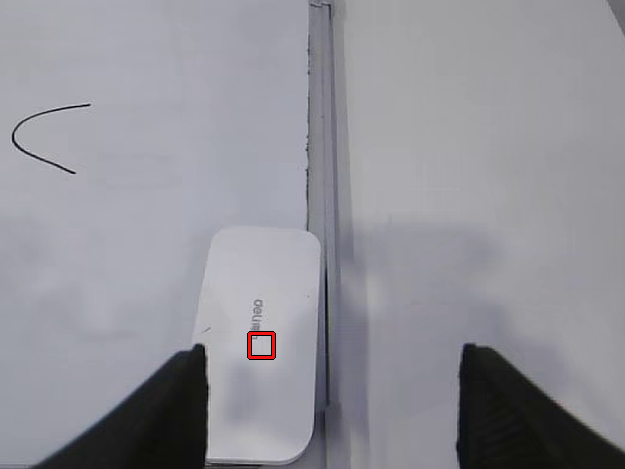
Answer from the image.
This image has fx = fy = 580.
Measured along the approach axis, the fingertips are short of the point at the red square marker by 148 mm.
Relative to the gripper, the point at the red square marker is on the left.
